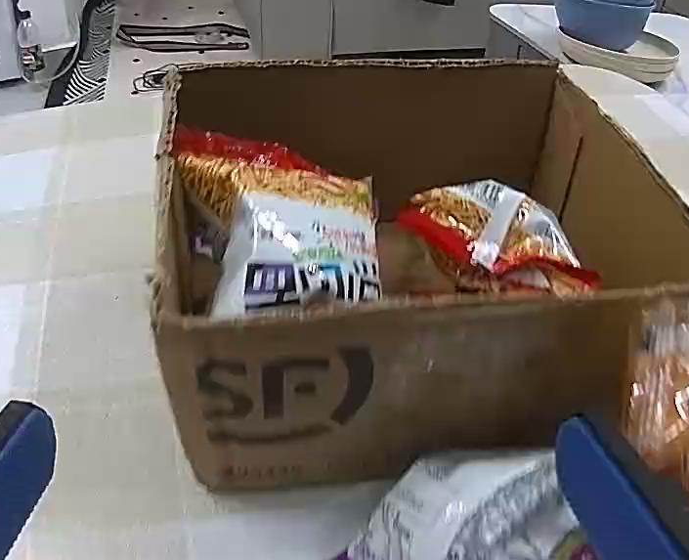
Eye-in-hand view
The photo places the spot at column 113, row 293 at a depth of 0.35 m.
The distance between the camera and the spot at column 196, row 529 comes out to 0.24 m.
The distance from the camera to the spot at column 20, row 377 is 0.29 m.
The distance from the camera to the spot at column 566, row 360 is 0.21 m.
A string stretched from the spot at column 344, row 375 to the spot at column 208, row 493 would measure 0.10 m.
